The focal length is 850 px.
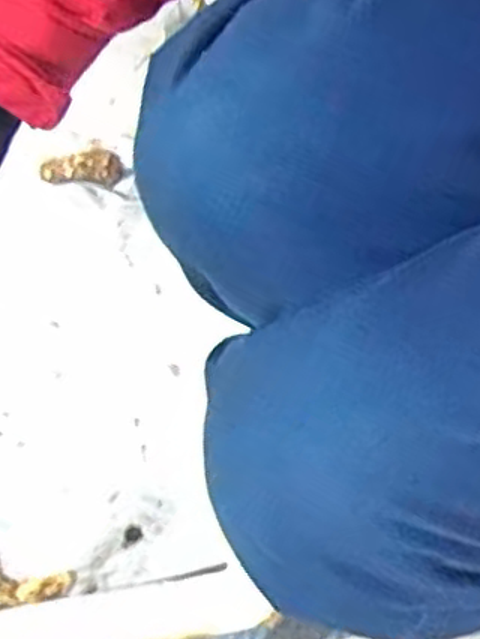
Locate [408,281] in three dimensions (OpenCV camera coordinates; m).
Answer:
(0.067, -0.015, 0.333)

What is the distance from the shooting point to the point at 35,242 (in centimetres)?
76.1

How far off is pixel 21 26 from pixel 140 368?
0.359 meters

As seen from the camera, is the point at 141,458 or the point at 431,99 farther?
the point at 141,458

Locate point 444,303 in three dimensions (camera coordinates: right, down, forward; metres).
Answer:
(0.079, -0.006, 0.321)

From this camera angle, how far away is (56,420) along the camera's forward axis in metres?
0.750

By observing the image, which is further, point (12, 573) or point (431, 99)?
point (12, 573)

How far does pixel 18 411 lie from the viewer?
2.467 feet

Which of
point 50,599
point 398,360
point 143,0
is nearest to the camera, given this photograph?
point 398,360

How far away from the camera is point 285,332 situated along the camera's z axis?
1.156 feet

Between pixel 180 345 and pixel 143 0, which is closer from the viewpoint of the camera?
pixel 143 0

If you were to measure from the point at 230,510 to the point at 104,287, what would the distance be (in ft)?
1.482

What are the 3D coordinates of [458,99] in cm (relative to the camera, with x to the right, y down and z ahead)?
(8.8, -8.9, 33.2)

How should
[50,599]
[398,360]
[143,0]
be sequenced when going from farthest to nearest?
1. [50,599]
2. [143,0]
3. [398,360]

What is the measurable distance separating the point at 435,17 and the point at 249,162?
0.096m

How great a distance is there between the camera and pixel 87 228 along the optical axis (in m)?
0.769

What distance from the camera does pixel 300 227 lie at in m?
0.352

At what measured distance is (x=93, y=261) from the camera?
0.763 metres

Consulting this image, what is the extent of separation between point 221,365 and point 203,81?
0.405 feet

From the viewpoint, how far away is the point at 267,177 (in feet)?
1.152

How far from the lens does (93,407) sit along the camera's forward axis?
2.435 ft

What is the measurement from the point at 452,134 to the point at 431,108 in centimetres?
1.3

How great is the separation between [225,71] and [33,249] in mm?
447
